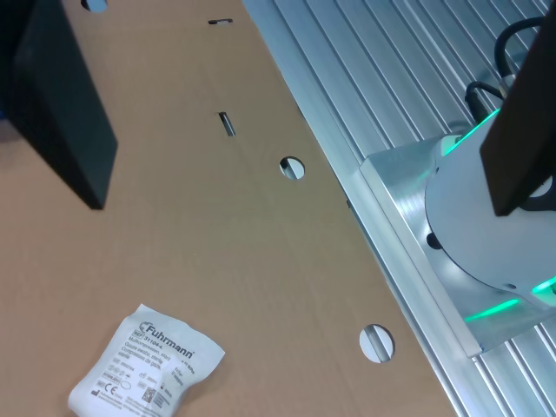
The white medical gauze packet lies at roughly 34.6cm from the camera.
